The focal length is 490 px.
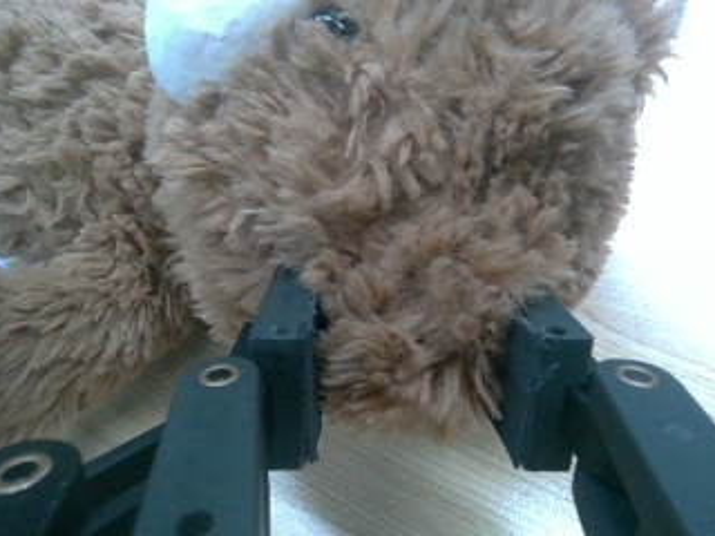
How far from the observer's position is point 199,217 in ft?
0.316

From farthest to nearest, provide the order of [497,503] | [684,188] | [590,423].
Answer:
[684,188] > [497,503] > [590,423]

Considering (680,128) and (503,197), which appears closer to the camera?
(503,197)

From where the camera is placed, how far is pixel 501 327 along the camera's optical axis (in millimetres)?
80

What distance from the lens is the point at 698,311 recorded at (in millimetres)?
159

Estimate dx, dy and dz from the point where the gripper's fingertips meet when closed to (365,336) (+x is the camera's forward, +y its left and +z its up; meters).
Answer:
(-0.031, 0.007, -0.005)

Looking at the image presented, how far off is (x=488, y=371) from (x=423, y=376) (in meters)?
0.011

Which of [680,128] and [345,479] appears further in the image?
[680,128]

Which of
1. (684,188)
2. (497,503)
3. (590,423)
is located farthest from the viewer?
(684,188)

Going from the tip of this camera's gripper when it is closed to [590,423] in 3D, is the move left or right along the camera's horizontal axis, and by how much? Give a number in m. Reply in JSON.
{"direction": "right", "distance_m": 0.024}

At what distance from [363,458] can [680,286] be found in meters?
0.124

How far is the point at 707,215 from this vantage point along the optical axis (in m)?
0.191

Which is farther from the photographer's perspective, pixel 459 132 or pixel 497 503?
pixel 497 503

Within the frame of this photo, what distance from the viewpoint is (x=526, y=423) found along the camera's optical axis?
7.5 centimetres

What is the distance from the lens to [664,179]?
211mm

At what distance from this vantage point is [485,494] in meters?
0.127

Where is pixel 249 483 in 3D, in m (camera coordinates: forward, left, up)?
(0.051, 0.011, -0.023)

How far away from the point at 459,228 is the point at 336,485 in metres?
0.089

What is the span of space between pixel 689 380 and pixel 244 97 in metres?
0.145

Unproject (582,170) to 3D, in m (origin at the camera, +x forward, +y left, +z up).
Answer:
(0.083, -0.038, 0.017)

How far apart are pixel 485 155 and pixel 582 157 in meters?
0.016

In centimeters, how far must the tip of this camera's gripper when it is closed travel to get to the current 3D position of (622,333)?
9.1

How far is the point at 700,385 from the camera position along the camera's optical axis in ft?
0.463

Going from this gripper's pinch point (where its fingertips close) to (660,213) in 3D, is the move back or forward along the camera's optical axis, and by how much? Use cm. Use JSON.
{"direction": "forward", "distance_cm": 8.4}

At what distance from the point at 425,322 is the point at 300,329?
0.070 feet

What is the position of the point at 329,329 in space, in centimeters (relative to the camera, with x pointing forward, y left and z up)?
(8.3, 0.5, -1.0)

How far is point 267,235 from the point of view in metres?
0.091
